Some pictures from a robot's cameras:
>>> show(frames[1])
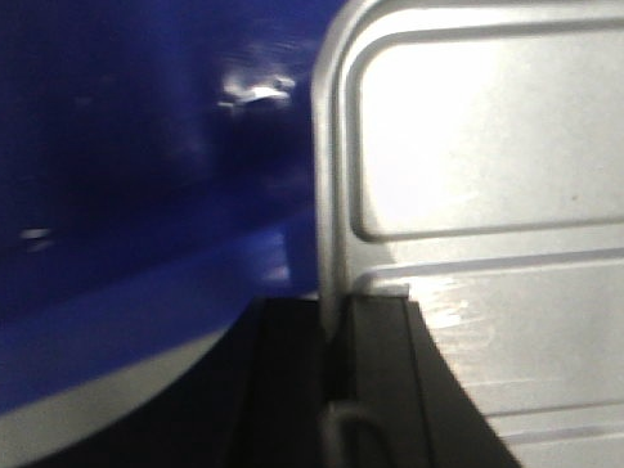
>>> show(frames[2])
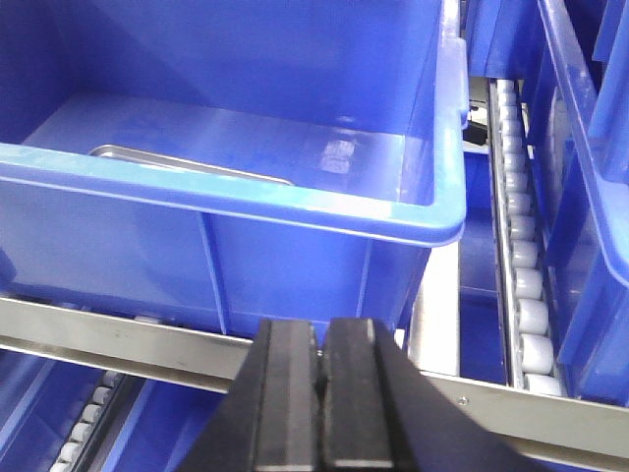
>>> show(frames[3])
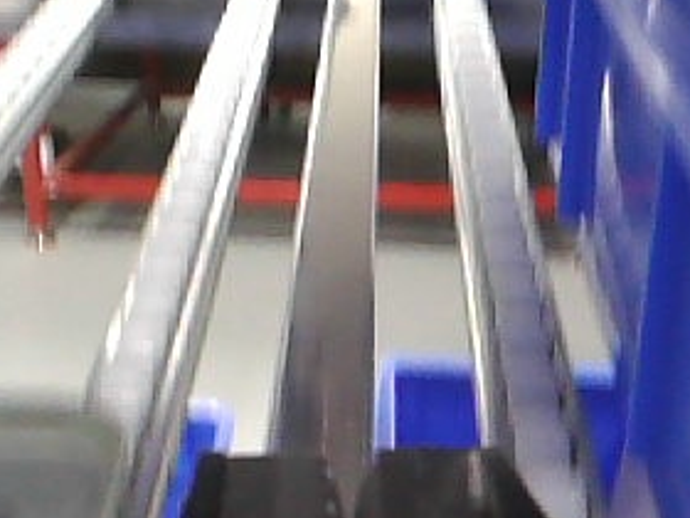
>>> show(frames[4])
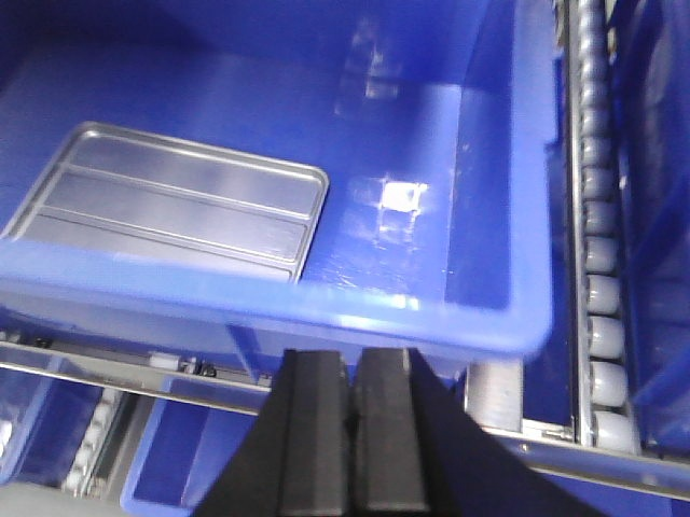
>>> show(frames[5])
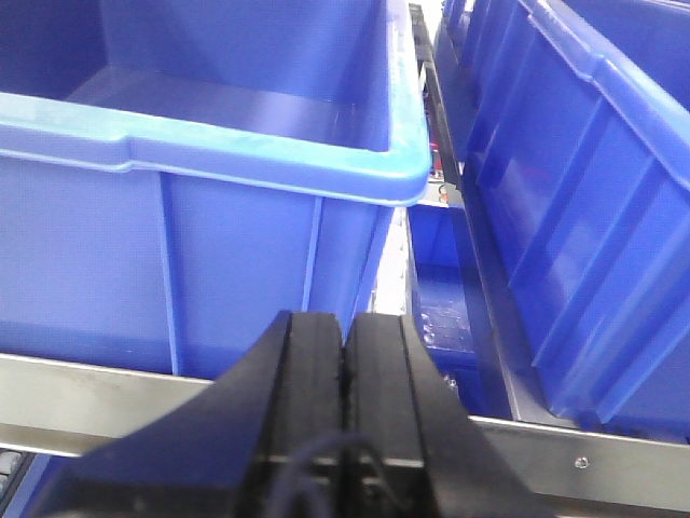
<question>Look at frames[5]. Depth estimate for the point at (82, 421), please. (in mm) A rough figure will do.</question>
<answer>334 mm</answer>
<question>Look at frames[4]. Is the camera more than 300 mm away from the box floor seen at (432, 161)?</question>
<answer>yep</answer>
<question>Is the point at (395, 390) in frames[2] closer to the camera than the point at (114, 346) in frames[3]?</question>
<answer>yep</answer>
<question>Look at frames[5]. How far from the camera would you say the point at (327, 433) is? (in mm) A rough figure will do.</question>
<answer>80 mm</answer>
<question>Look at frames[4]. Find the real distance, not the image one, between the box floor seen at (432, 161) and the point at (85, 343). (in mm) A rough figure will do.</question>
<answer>313 mm</answer>
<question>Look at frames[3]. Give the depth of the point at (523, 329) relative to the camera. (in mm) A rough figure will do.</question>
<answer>547 mm</answer>
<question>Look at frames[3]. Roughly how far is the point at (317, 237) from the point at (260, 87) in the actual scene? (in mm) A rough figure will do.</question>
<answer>283 mm</answer>
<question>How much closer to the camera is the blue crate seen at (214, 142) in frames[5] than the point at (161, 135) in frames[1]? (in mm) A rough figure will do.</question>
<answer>82 mm</answer>
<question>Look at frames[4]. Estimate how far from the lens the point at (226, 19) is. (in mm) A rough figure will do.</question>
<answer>518 mm</answer>
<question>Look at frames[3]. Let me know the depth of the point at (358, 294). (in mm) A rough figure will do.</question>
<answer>544 mm</answer>
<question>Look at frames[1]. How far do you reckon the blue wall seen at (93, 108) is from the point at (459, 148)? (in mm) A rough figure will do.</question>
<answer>212 mm</answer>
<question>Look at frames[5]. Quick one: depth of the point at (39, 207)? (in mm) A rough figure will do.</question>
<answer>236 mm</answer>
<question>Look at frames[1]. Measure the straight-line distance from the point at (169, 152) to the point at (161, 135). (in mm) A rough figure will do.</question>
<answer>8 mm</answer>
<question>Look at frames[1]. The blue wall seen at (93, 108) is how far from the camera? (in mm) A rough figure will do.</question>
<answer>285 mm</answer>
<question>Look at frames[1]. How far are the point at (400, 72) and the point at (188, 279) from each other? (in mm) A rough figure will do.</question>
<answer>71 mm</answer>
